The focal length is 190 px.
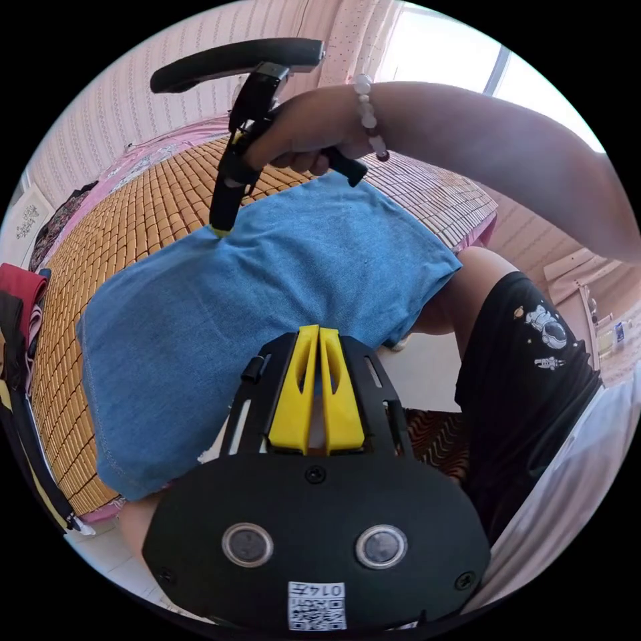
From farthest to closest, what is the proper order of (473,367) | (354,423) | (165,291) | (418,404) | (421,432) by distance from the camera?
(418,404), (421,432), (473,367), (165,291), (354,423)

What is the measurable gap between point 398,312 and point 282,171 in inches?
17.16

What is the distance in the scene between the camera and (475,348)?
0.26 m

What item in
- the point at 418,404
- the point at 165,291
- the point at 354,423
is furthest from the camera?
the point at 418,404

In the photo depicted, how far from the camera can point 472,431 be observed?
0.728 feet

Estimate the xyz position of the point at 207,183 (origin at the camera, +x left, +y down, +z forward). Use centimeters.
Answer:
(29.3, -36.4, 33.8)

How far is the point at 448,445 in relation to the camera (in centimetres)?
25.8

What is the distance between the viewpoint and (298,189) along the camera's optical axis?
0.31 meters

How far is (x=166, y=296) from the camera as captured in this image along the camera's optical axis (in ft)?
0.62

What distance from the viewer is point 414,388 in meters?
0.89

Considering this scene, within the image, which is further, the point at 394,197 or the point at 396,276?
the point at 394,197

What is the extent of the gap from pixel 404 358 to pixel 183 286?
98.9 cm

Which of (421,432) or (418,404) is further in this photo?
(418,404)

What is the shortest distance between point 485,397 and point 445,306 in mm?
240

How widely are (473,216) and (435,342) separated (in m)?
0.74

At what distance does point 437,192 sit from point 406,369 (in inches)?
32.05

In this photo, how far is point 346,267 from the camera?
257 millimetres

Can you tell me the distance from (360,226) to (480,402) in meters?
0.36

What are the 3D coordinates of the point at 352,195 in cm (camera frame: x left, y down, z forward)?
(-6.1, -27.5, 33.5)

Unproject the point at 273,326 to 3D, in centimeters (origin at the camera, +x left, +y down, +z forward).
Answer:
(5.5, 0.0, 20.6)

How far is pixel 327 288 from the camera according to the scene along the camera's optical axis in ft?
0.78

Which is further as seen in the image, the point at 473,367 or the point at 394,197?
the point at 394,197

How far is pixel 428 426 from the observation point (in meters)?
0.35
